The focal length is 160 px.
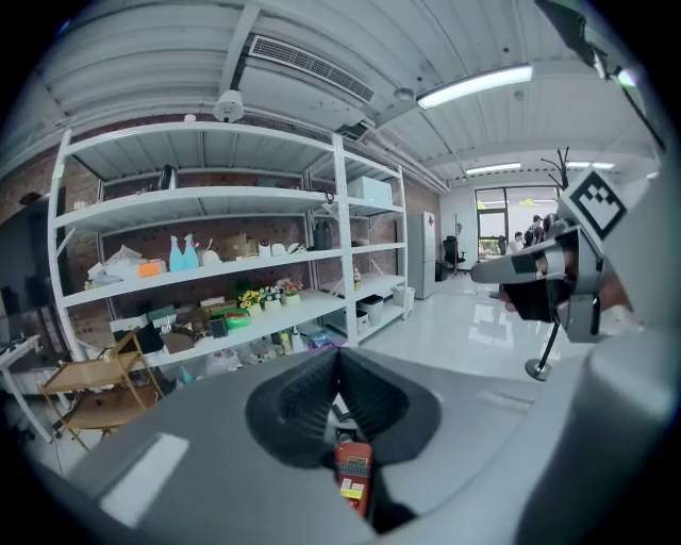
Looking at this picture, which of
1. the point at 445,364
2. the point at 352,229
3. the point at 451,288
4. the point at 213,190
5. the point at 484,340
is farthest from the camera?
the point at 451,288

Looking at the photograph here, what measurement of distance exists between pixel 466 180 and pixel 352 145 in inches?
166.37

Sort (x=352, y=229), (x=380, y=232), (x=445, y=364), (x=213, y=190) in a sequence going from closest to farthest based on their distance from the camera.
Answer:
(x=213, y=190)
(x=445, y=364)
(x=352, y=229)
(x=380, y=232)

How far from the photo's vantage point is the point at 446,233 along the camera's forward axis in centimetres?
459.8

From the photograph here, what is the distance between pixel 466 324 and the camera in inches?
65.35

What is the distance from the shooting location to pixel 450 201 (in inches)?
170.39

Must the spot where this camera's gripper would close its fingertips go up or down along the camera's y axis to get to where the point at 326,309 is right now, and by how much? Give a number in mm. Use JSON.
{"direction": "down", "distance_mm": 202}

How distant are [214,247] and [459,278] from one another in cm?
492.7

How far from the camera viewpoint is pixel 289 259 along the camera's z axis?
953 millimetres

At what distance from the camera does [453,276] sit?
3978 mm

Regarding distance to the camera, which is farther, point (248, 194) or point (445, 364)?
point (445, 364)

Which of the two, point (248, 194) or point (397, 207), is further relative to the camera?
point (397, 207)

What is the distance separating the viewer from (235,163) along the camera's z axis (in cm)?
104.2

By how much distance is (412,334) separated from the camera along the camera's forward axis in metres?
1.669

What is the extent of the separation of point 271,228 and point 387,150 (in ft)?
6.840

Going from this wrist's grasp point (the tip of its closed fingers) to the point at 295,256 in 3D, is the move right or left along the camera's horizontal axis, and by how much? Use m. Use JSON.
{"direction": "left", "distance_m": 0.280}

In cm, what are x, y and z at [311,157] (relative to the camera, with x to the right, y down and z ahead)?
(-23.4, -99.3, 116.3)

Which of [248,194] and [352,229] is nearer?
[248,194]

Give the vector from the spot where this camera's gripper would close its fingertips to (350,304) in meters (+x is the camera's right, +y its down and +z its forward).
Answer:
(0.086, 0.195, 1.212)

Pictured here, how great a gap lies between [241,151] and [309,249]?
91.2cm

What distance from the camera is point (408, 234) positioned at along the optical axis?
2510 mm

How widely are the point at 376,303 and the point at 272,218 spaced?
1294 millimetres

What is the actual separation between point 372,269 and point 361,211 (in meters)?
0.925

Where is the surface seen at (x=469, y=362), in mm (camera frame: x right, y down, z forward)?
(1141, 764, 1078)

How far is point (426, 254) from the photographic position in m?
2.399

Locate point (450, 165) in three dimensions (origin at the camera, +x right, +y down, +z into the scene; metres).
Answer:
(2.751, -2.718, 3.056)

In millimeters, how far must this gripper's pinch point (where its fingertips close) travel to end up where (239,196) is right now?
952
